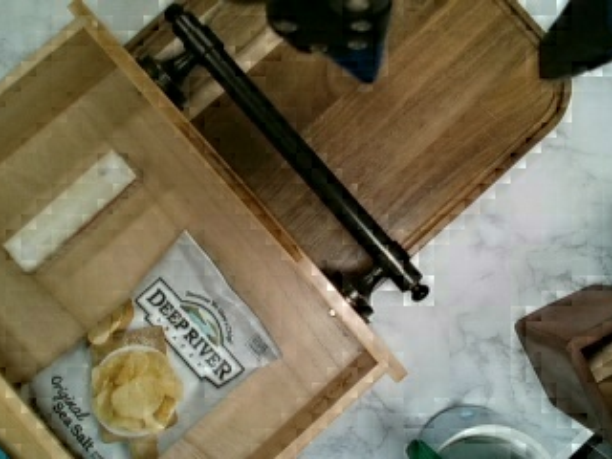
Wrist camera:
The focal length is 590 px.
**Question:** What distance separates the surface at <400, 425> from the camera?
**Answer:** 529 mm.

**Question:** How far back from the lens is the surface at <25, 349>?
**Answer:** 513 mm.

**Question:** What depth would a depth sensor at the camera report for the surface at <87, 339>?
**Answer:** 482 mm.

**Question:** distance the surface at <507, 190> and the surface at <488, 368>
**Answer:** 163 mm.

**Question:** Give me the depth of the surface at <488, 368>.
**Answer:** 528 mm.

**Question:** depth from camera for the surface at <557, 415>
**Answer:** 526 mm.

